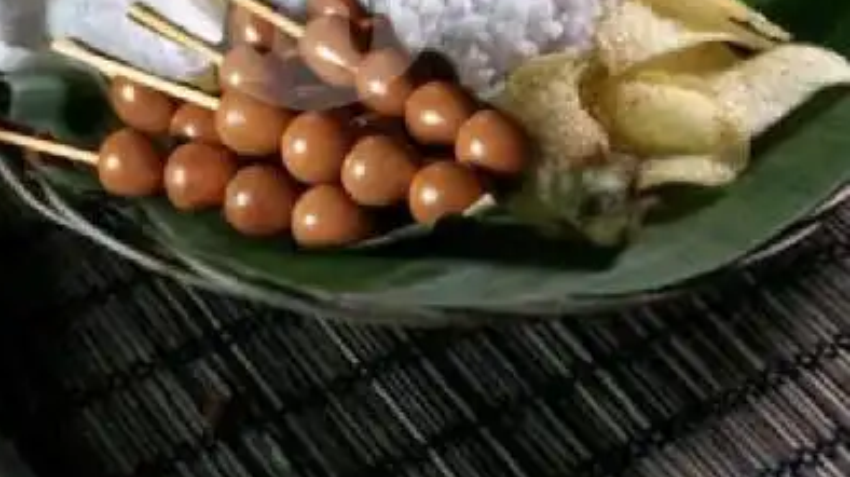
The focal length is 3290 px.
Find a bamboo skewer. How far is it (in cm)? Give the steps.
Position in the image: (132, 74)
Edges: (52, 44), (218, 104)
Span in pixels = sqrt((218 - 52)**2 + (104 - 44)**2) = 177 px
Real span ~ 5.4 cm
Depth = focal length * real span / span in pixels = 3290 * 5.4 / 177 = 100.4 cm
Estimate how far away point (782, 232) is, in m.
0.964
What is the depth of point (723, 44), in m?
1.020
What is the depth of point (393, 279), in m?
0.956
